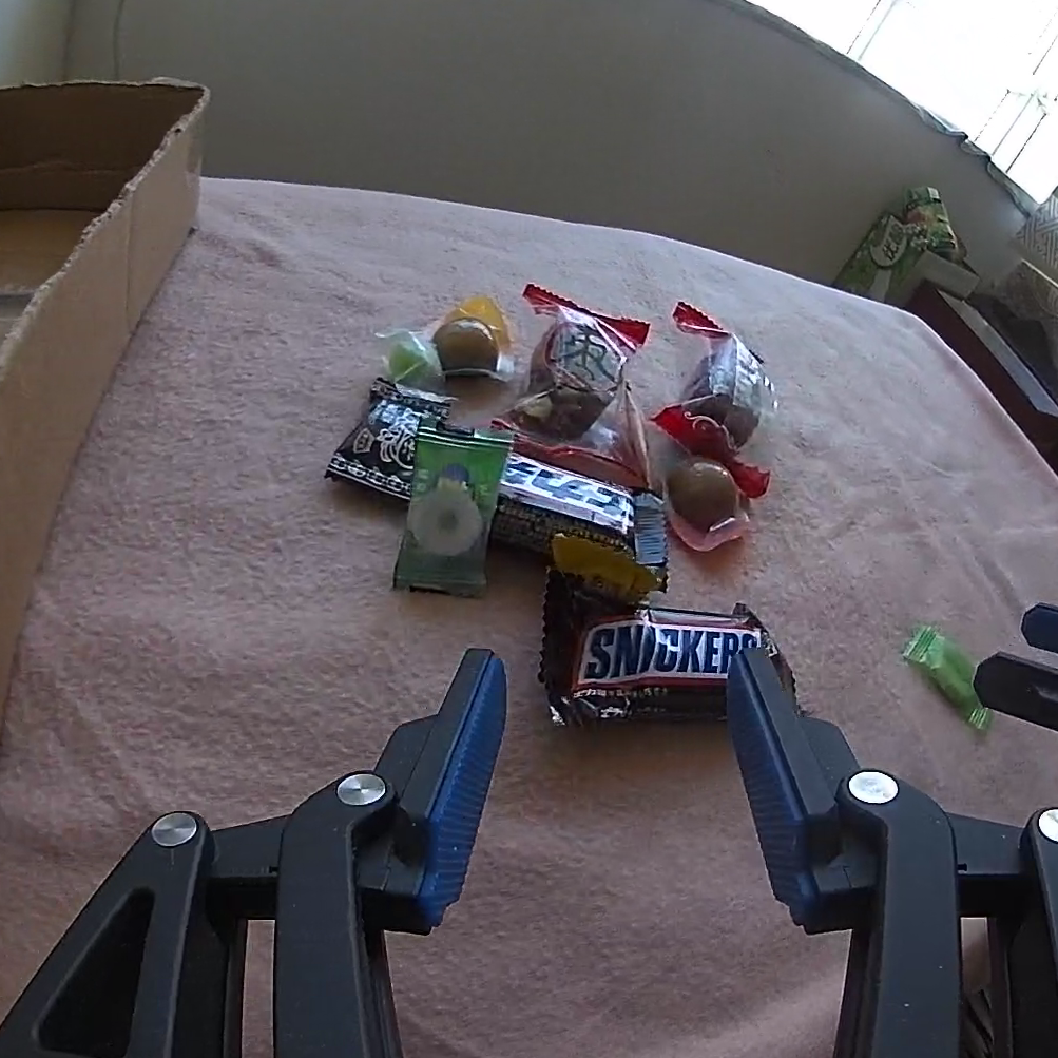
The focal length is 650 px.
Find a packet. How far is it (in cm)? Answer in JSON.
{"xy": [457, 466], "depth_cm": 16.5}
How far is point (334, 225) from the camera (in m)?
0.266
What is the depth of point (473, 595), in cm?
17.3
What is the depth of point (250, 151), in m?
0.560
